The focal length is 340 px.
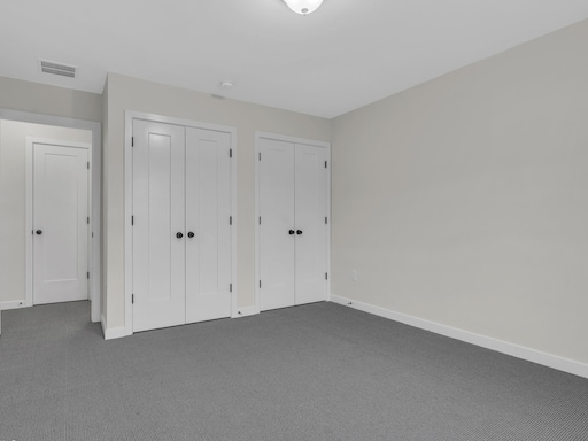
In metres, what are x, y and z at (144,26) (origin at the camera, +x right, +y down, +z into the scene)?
(-1.09, -1.40, 2.43)

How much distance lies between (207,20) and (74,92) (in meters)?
1.99

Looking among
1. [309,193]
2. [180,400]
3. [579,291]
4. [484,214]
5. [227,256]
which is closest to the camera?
[180,400]

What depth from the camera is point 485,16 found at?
2461mm

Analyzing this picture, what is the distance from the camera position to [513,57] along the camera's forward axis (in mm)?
2922

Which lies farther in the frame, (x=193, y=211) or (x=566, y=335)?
(x=193, y=211)

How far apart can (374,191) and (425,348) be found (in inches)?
71.4

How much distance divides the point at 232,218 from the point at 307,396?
7.16 feet

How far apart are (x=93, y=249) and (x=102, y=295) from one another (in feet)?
1.67

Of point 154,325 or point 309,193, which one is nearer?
point 154,325

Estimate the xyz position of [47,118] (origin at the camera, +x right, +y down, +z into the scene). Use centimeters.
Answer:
(-245, -101, 326)

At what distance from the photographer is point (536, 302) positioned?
2.80m

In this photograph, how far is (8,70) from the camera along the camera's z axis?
117 inches

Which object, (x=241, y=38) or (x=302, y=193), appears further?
(x=302, y=193)

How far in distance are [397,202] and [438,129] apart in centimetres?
84

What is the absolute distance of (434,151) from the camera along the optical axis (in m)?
3.51

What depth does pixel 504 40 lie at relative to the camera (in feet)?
9.22

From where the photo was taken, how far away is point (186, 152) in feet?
11.7

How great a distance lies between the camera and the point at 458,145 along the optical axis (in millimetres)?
3314

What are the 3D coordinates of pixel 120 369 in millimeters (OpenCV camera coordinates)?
(-1297, 1107, 2462)

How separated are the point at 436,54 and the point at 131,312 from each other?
3.60 meters

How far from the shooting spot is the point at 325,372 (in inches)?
99.2

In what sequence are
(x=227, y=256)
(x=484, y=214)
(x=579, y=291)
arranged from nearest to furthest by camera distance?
(x=579, y=291) < (x=484, y=214) < (x=227, y=256)
